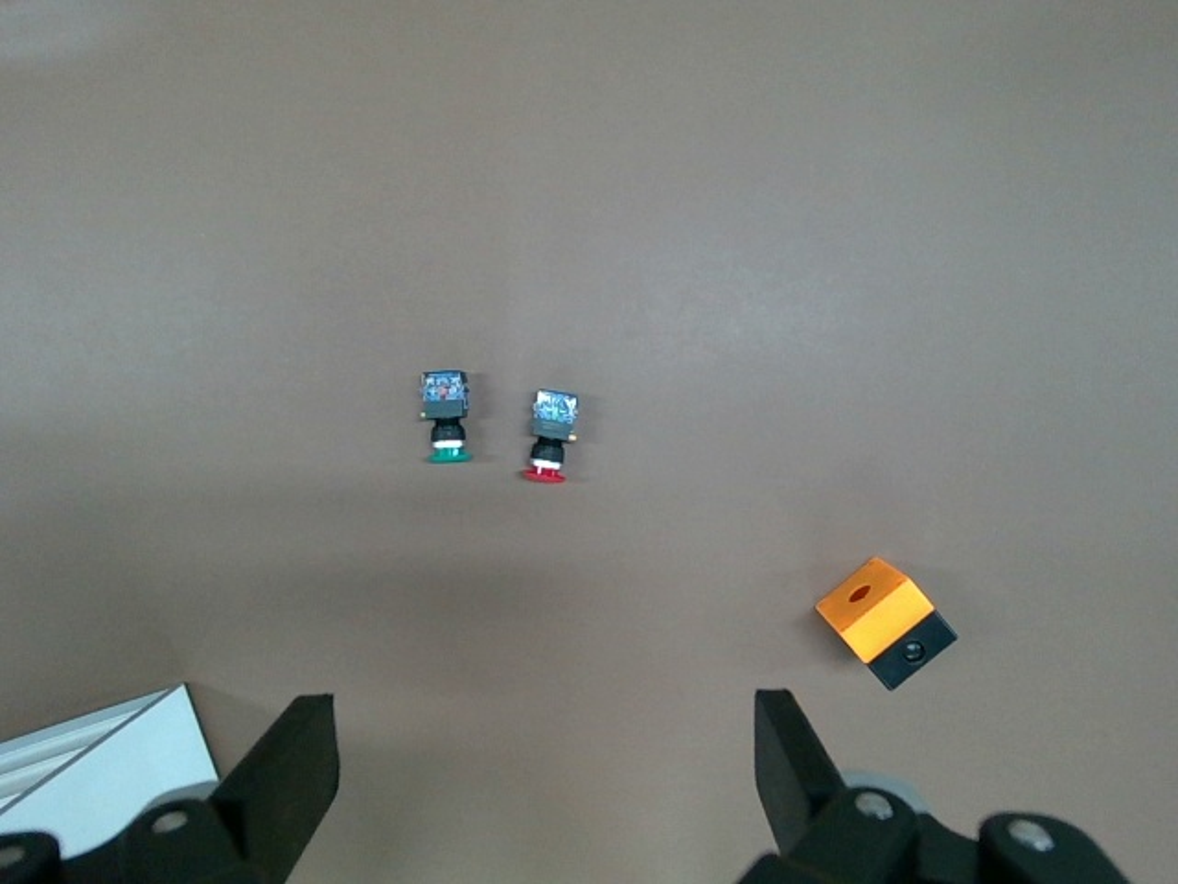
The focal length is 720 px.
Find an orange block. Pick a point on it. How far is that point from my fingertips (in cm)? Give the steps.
Where the fingertips would meet: pixel (546, 704), depth: about 16.4 cm
Orange block: pixel (877, 603), depth: about 56.7 cm
Forward = object depth - fingertip depth = 56.7 - 16.4 = 40.3 cm
Right of the fingertips: about 23.7 cm
Down from the fingertips: about 6.7 cm
Total distance = sqrt(forward^2 + right^2 + down^2) = sqrt(40.3^2 + 23.7^2 + 6.7^2) = 47.2 cm
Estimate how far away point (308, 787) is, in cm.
13.6
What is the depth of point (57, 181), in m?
0.623
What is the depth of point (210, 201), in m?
0.622
